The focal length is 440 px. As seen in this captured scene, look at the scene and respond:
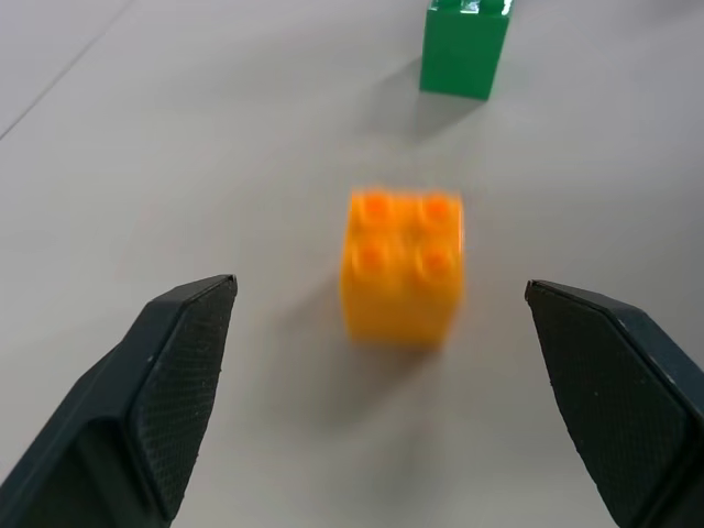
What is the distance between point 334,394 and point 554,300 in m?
0.071

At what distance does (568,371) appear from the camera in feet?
0.269

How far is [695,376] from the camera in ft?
0.202

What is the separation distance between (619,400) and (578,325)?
0.051 ft

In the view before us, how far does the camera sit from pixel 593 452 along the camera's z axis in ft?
0.240

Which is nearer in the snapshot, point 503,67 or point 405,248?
point 405,248

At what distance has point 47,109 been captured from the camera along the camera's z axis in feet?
0.774

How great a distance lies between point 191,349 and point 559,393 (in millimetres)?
70

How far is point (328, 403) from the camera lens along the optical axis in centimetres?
13.0

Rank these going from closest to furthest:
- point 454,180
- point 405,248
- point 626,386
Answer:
point 626,386 → point 405,248 → point 454,180

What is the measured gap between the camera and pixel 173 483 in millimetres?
67

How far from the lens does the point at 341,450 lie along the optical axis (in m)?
0.123

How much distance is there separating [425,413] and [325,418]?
0.029 m

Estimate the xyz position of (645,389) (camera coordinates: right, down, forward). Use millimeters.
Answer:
(43, 18, 63)

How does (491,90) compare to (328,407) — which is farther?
(491,90)

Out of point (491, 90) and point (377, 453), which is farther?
point (491, 90)

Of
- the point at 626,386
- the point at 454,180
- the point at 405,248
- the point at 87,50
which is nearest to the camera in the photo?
the point at 626,386

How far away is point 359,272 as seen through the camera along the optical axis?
11.4 cm

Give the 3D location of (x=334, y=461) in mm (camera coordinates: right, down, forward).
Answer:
(-5, 55, 121)

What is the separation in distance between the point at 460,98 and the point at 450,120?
1.8cm

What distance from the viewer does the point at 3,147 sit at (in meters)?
0.224

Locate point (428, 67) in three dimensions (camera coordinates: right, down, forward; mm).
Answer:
(36, -93, 201)
